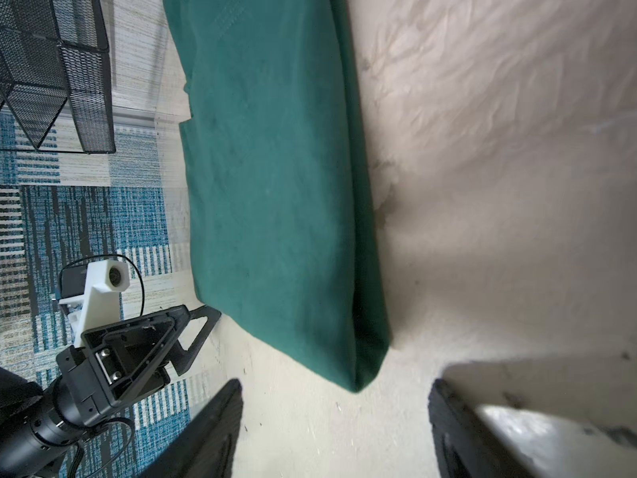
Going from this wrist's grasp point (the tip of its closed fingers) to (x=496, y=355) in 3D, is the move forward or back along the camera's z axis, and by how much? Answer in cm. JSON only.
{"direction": "back", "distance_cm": 2.0}

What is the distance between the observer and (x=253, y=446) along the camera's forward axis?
275 mm

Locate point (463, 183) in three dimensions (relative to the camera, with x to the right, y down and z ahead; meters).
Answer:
(0.044, -0.016, 0.078)

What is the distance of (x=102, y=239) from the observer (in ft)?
2.165

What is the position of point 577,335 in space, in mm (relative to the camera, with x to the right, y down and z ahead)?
(61, 21, 59)

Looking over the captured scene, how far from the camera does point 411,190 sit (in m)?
0.093

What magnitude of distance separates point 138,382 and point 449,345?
25.8cm

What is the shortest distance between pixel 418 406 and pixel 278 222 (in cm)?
9.4

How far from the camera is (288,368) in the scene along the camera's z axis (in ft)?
0.615

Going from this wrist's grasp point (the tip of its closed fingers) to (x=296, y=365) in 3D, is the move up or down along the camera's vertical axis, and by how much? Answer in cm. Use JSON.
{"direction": "down", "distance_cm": 2.7}

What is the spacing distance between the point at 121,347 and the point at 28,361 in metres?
0.532

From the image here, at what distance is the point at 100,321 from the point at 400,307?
0.308m

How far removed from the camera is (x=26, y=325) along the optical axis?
580 mm

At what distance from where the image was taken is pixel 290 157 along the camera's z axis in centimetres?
12.0

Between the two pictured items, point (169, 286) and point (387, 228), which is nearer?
point (387, 228)

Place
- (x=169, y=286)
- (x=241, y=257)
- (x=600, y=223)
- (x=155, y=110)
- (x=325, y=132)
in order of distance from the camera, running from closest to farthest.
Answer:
(x=600, y=223) < (x=325, y=132) < (x=241, y=257) < (x=155, y=110) < (x=169, y=286)

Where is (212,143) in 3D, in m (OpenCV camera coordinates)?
(-0.076, -0.065, 0.201)

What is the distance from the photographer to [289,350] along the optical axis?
0.456 feet

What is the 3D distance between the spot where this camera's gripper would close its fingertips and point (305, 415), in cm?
9.9

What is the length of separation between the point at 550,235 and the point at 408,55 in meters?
0.068

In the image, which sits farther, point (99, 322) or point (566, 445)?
point (99, 322)

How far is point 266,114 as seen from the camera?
0.433 feet

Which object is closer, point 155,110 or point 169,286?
point 155,110

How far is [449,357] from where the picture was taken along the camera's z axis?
0.087m

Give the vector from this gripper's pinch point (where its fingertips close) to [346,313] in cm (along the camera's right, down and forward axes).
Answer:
(0.6, -2.1, 1.4)

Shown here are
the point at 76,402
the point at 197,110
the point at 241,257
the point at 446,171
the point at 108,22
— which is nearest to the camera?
the point at 446,171
